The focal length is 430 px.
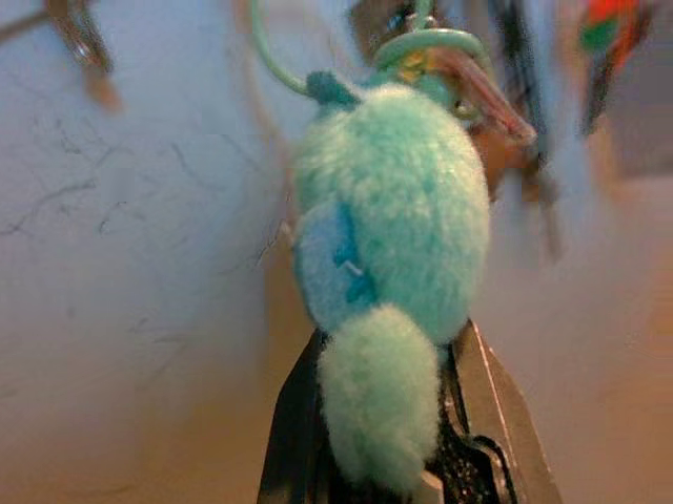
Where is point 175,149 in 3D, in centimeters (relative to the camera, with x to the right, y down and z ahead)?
(-3.7, -2.3, 9.5)

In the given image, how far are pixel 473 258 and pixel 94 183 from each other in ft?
0.254

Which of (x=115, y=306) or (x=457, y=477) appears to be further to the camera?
(x=115, y=306)

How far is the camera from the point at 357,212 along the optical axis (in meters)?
0.067

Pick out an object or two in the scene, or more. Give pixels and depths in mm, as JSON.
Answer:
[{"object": "fluffy turquoise plush keychain", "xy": [390, 273], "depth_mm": 66}]

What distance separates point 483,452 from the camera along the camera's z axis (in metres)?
0.065

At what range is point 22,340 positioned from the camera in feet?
0.272

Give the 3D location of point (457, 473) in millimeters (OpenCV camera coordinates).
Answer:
(18, 34, 65)

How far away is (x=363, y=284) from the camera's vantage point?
2.63 inches

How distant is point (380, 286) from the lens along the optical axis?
6.7 cm

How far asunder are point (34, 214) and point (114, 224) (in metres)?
0.014

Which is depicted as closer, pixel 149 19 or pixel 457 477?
pixel 457 477

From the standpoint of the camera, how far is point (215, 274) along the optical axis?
100mm

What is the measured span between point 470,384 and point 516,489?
0.017 metres

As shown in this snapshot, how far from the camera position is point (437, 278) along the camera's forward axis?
6.8 centimetres

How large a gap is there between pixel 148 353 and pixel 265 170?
0.050 metres

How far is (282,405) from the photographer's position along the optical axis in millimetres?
74
